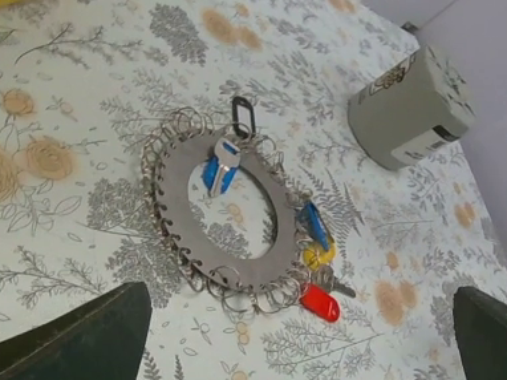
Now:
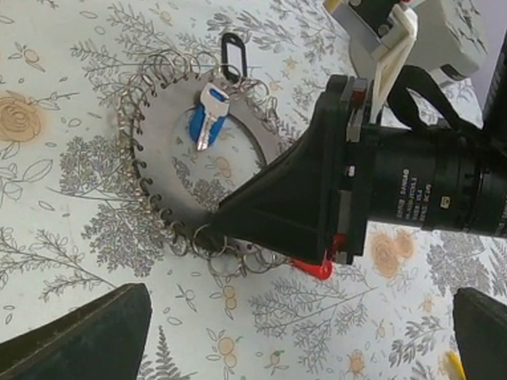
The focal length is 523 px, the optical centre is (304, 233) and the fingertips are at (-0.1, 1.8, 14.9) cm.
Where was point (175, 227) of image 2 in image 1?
[192, 264]
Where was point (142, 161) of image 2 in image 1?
[163, 204]
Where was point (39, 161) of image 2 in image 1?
[69, 197]
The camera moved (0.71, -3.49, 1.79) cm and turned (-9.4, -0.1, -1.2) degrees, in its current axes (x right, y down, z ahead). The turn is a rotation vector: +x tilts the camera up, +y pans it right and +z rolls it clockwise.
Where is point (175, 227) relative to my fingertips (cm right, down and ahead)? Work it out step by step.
Same point in image 1: (192, 264)
Lens distortion: small
Without the rotation = (192, 264) rotated by (9.4, 0.1, 1.2) degrees = (193, 176)
Disparity in y = 176 − 227 = -51 px
Pixels from centre = 176 − 233 = -57 px
Depth = (focal length × move down − pixels from centre × move ahead) / disparity = (523 × (-3.49) − (-57) × 1.79) / (-51) = (-1825.27 − (-102.03)) / (-51) = -1723.24 / (-51) = 33.8 cm
Right of the camera = (x − centre x) × depth / focal length = (175 − 304) × 33.8 / 523 = -8.3 cm
Down from the camera = (y − centre y) × depth / focal length = (227 − 233) × 33.8 / 523 = -0.4 cm
From the fingertips = (right, down, depth) − fingertips = (-8.3, -0.4, 33.8) − (-0.1, 1.8, 14.9) = (-8.2, -2.2, 18.9) cm
Between the fingers? no
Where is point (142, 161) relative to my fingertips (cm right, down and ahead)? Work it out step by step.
Same point in image 1: (163, 204)
Lens distortion: small
Without the rotation = (163, 204) rotated by (9.4, 0.1, 1.2) degrees = (162, 113)
Disparity in y = 113 − 161 = -48 px
Pixels from centre = 113 − 233 = -120 px
Depth = (focal length × move down − pixels from centre × move ahead) / disparity = (523 × (-3.49) − (-120) × 1.79) / (-48) = (-1825.27 − (-214.8)) / (-48) = -1610.47 / (-48) = 33.6 cm
Right of the camera = (x − centre x) × depth / focal length = (142 − 304) × 33.6 / 523 = -10.4 cm
Down from the camera = (y − centre y) × depth / focal length = (161 − 233) × 33.6 / 523 = -4.6 cm
From the fingertips = (right, down, depth) − fingertips = (-10.4, -4.6, 33.6) − (-0.1, 1.8, 14.9) = (-10.3, -6.4, 18.7) cm
Between the fingers? no
